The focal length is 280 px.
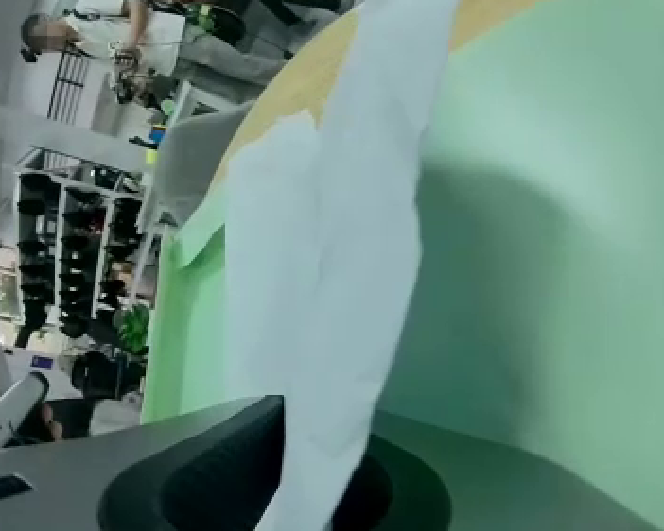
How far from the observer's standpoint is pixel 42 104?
4.001 metres

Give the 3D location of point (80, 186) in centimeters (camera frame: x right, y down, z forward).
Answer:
(-192.8, -61.2, 166.5)

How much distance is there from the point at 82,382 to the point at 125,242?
1.400 metres

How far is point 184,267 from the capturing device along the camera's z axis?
1.076 feet

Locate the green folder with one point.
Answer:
(602, 240)

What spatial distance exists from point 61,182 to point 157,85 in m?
1.908

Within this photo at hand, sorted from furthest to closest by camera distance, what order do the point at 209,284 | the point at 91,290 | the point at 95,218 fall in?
the point at 91,290 → the point at 95,218 → the point at 209,284

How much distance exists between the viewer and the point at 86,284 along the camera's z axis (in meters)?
2.217

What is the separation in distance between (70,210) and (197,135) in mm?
2026

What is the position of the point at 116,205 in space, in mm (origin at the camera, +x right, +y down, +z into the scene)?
(-1732, -487, 1895)

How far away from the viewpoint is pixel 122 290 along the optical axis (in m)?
2.447

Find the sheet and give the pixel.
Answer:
[343, 184]

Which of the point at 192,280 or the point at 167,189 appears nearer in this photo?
the point at 192,280

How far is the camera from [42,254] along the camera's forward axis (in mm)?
1866

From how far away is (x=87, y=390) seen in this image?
196.4 centimetres

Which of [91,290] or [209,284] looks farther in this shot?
[91,290]

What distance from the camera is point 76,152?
1832 mm

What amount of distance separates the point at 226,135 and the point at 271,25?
2212 millimetres

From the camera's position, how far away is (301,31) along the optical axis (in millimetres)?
1967
